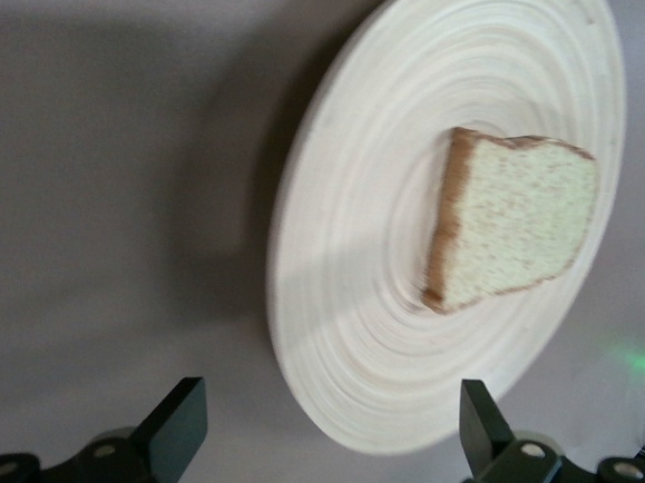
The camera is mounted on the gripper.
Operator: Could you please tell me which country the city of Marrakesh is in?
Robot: Marrakesh is in Morocco.
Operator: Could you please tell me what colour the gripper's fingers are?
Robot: Black or very dark grey
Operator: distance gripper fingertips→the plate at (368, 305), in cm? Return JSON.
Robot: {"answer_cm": 9.9}
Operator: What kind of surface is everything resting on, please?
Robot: A plain, smooth grey surface
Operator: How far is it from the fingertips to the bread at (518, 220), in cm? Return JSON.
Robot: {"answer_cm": 19.3}
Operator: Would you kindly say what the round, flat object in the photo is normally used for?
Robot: It is normally used for holding or serving food.
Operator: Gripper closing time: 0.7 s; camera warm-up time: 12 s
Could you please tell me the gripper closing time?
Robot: The gripper closing time is 0.7 s.
